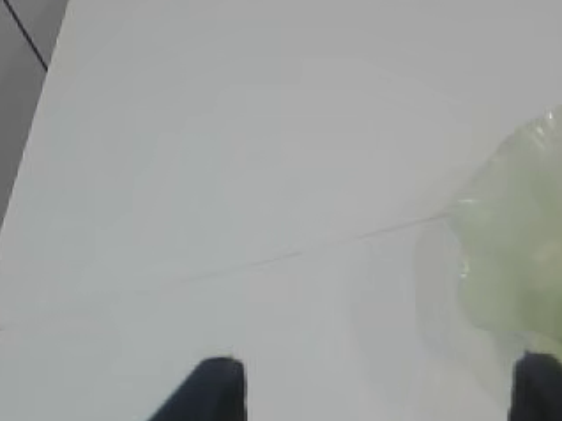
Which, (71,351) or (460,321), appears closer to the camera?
(460,321)

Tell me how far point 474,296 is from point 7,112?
91.6 cm

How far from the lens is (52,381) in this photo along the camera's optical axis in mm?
538

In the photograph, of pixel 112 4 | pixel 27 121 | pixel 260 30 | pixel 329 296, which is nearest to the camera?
pixel 329 296

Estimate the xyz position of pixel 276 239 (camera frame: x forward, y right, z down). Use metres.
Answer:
(0.568, -0.003, 0.019)

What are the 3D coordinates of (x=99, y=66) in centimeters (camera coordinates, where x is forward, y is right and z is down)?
(80.5, -16.3, -13.1)

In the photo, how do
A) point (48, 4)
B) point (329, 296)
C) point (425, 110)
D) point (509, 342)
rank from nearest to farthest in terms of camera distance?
1. point (509, 342)
2. point (329, 296)
3. point (425, 110)
4. point (48, 4)

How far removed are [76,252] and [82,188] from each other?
7.1 cm

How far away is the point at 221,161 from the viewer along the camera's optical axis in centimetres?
64.7

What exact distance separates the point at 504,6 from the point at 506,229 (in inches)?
11.43

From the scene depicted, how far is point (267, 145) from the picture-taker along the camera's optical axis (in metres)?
0.645

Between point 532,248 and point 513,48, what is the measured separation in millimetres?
227

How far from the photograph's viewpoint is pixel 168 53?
0.786 m

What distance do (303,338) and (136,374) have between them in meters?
0.100

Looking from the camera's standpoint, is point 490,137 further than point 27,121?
No

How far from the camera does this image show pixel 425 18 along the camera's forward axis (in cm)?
71.0

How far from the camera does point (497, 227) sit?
0.462 m

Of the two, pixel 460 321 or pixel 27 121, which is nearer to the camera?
pixel 460 321

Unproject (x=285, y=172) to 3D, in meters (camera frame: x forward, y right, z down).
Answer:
(0.617, 0.003, -0.027)

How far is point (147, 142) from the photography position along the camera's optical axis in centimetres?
69.4

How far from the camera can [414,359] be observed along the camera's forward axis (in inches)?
18.30

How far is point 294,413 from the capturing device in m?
0.466

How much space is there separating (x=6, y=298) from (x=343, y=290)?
24.0 cm
